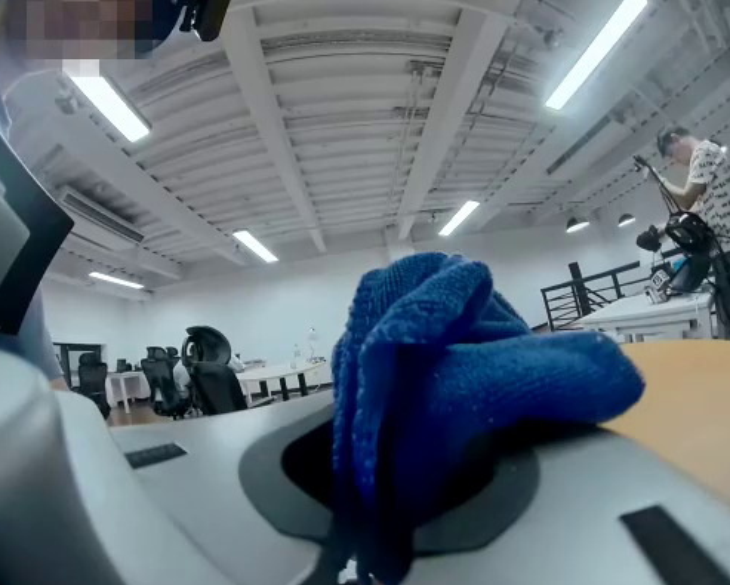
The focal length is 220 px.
Distance of pixel (461, 219) from the lens?
Roughly 3.08m.

Pixel (436, 209) vs pixel (313, 366): how much deeper into the scene is the first?
Roughly 1.25m.

Nearer to camera: pixel (221, 273), or pixel (558, 319)?
Pixel (558, 319).

